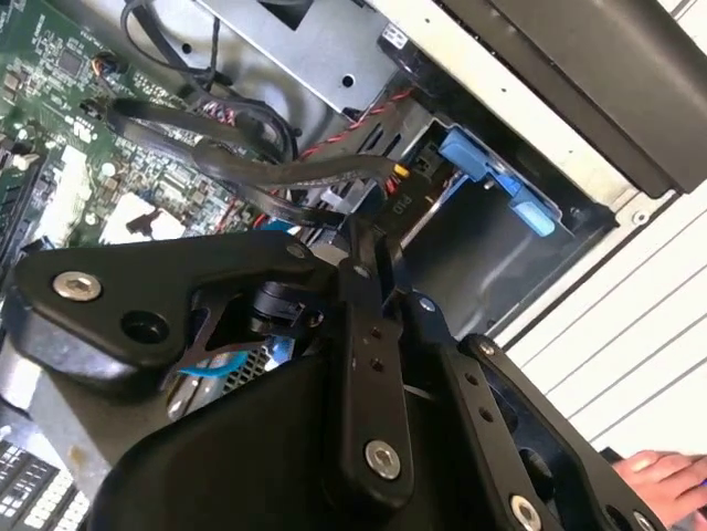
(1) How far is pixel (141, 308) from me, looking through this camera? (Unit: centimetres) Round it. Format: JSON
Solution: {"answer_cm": 7}
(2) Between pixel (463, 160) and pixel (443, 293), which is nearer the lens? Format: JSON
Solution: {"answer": "pixel (463, 160)"}
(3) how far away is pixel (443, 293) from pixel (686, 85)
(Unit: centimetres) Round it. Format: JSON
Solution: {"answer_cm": 13}
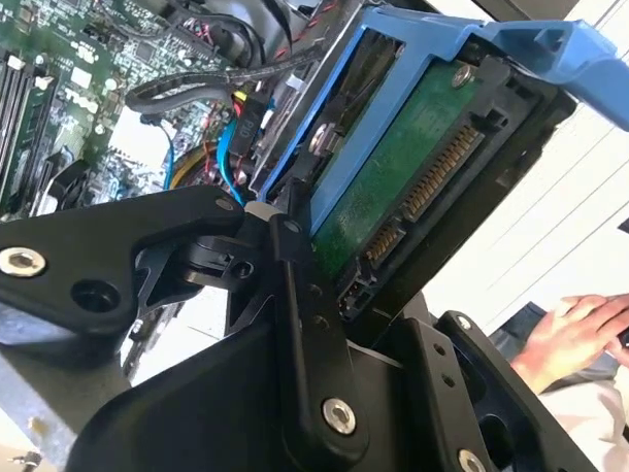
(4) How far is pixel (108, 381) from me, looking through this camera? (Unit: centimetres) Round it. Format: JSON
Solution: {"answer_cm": 7}
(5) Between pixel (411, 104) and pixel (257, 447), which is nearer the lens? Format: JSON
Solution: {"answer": "pixel (257, 447)"}
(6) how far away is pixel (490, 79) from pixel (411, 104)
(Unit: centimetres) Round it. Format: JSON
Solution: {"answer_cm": 3}
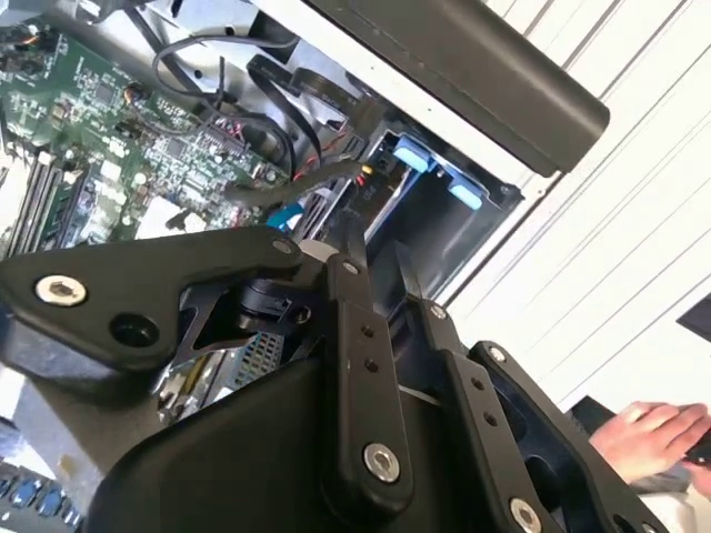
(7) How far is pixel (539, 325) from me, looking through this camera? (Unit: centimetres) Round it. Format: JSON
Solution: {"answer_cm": 42}
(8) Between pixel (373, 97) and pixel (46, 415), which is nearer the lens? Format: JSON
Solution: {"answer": "pixel (46, 415)"}
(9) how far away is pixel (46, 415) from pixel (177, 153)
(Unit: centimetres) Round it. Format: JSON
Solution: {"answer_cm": 31}
